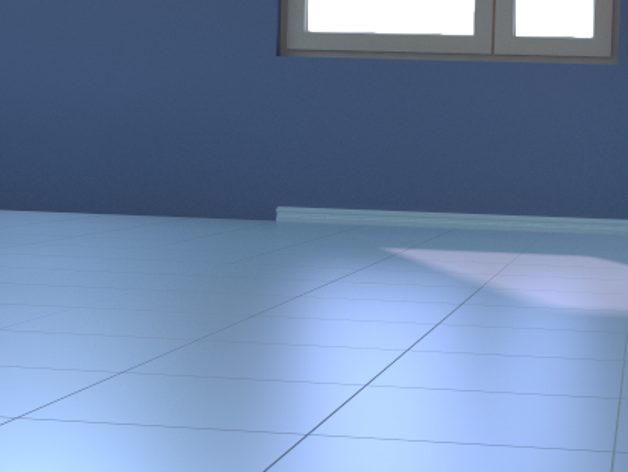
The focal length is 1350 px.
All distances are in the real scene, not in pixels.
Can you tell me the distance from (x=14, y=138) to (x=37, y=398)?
4380 mm

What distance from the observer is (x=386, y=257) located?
14.0ft

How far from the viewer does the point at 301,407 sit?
190 centimetres

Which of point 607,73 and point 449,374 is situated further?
point 607,73

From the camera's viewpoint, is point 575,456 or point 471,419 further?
point 471,419

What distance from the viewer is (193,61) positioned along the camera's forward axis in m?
5.96

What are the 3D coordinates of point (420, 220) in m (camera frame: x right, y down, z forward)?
(0.46, -0.06, 5.75)

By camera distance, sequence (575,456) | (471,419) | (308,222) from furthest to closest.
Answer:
(308,222)
(471,419)
(575,456)

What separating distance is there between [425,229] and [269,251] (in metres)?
1.31

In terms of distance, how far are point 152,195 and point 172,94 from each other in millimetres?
448

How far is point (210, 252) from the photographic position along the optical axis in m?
4.30

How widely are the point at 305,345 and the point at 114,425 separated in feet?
2.37

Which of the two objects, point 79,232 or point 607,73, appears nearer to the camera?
point 79,232

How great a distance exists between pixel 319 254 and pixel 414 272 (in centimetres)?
59

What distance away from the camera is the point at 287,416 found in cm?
184

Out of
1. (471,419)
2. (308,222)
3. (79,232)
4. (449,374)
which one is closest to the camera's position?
(471,419)

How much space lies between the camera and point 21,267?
12.3 feet

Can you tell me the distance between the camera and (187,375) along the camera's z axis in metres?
2.14

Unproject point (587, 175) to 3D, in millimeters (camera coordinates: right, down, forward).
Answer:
(1149, -255, 5572)

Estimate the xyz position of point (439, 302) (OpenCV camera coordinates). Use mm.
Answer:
(290, 155, 3116)

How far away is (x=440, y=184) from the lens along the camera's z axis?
5732 millimetres

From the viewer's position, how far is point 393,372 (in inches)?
86.1

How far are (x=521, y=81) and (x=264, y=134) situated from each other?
44.8 inches
